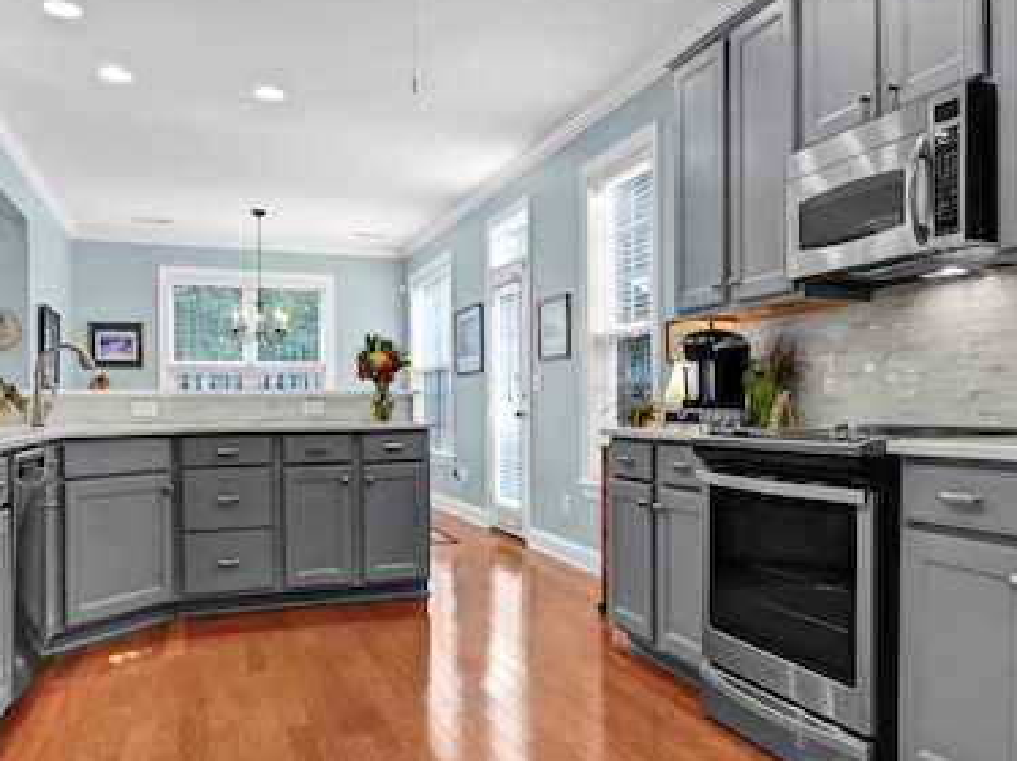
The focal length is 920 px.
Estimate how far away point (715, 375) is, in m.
3.56
